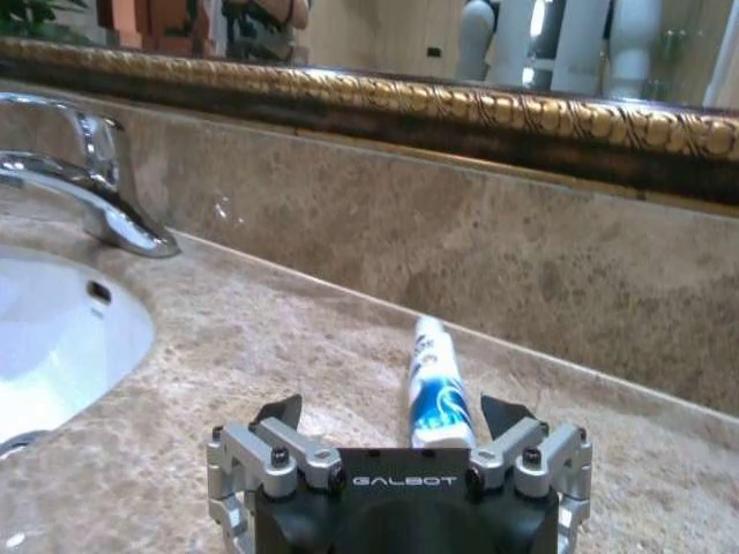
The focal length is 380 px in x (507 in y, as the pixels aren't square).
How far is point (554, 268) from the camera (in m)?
0.35
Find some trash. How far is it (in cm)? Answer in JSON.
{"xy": [437, 387], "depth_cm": 22.9}
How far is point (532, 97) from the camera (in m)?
0.32
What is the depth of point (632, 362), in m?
0.34
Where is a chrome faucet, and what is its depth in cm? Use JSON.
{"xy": [81, 191], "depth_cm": 42.1}
